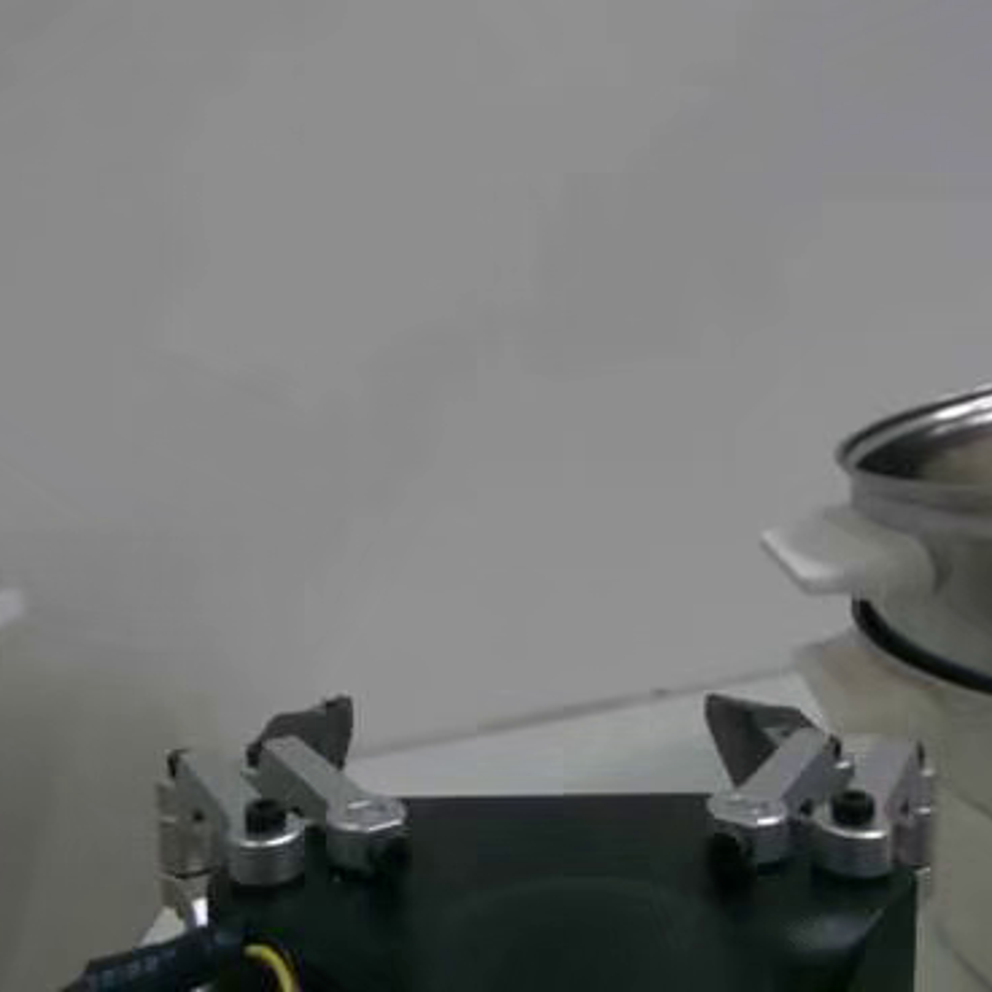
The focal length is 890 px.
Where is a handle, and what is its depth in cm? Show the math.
Position in the image: (845, 556)
Edges: (766, 552), (925, 552)
Size in pixels = 925 - 766 = 159 px
Real size ≈ 6.1 cm
Distance = focal length · real size / size in pixels = 890 · 6.1 / 159 = 34.1 cm
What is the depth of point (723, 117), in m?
0.635
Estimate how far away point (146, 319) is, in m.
0.674
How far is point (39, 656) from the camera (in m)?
0.724
